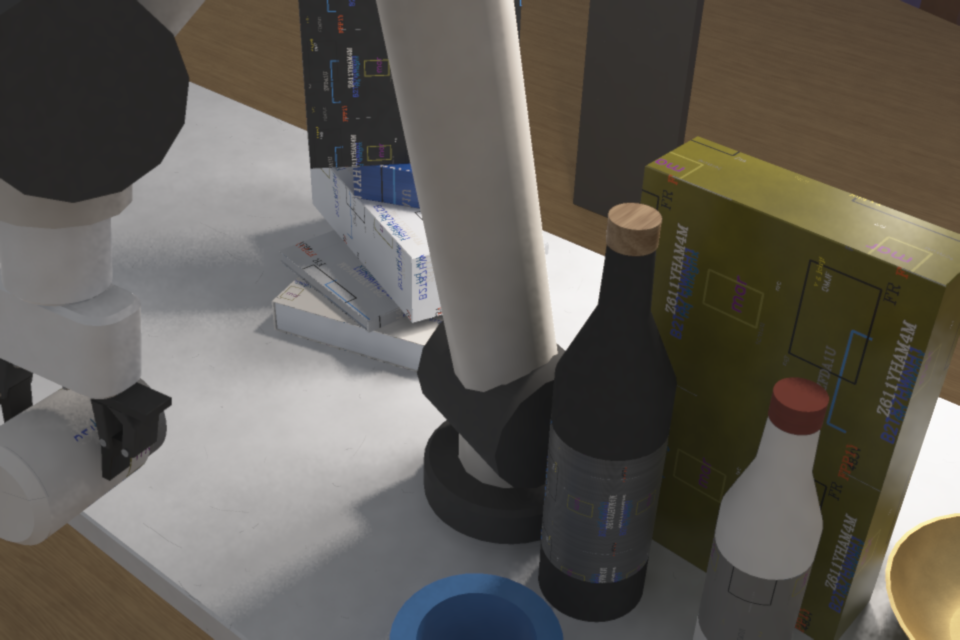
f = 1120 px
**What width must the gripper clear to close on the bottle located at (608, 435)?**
I'd put it at 7.4 cm.

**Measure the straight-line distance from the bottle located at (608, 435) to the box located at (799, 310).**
Just about 13.5 cm.

